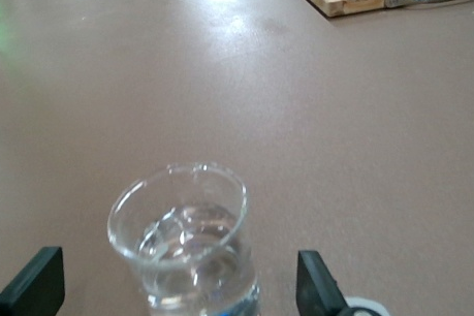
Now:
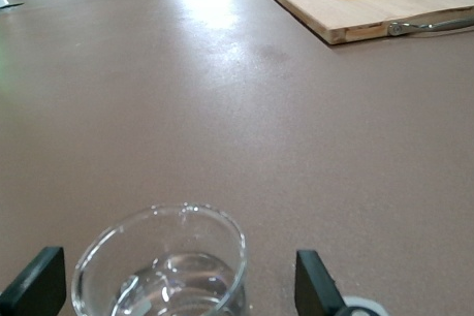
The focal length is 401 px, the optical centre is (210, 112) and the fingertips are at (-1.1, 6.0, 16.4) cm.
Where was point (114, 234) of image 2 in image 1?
[139, 187]
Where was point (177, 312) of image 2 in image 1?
[190, 254]
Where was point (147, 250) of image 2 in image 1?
[166, 202]
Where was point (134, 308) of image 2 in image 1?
[155, 249]
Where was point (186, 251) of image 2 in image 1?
[198, 203]
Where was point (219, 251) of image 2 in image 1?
[225, 203]
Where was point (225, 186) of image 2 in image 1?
[229, 151]
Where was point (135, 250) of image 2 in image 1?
[156, 201]
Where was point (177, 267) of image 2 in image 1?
[191, 217]
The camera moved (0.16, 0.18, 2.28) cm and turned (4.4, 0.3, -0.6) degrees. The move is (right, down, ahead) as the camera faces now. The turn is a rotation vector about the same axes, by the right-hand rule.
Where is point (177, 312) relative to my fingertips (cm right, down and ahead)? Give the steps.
Match in image 1: (190, 254)
Lens distortion: small
Without the rotation = (190, 254) rotated by (-4.4, -0.3, 0.6) degrees = (186, 290)
Shift in y = 290 - 312 = -22 px
Pixels from centre = 290 - 112 = 178 px
Depth = (focal length · move down - pixels from centre · move ahead) / shift = (401 · 0.18 - 178 · 2.28) / (-22) = (72.18 - 405.84) / (-22) = -333.66 / (-22) = 15.2 cm
Right of the camera = (x - centre x) · depth / focal length = (177 - 210) · 15.2 / 401 = -1.3 cm
Down from the camera = (y - centre y) · depth / focal length = (312 - 112) · 15.2 / 401 = 7.6 cm
Offset = (right, down, depth) - fingertips = (-1.3, 7.6, 15.2) - (-1.1, 6.0, 16.4) = (-0.2, 1.6, -1.2) cm
Between the fingers? maybe
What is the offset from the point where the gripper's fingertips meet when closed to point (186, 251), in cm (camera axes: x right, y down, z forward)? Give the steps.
Match in image 1: (198, 203)
Lens distortion: small, but the point shifts too little to triangulate reliably
Estimated depth ≈ 16.8 cm
Right of the camera = (x - centre x) · depth / focal length = (186 - 210) · 16.8 / 401 = -1.0 cm
Down from the camera = (y - centre y) · depth / focal length = (251 - 112) · 16.8 / 401 = 5.8 cm
Offset = (right, down, depth) - fingertips = (-1.0, 5.8, 16.8) - (-1.1, 6.0, 16.4) = (0.1, -0.2, 0.4) cm
Between the fingers? yes
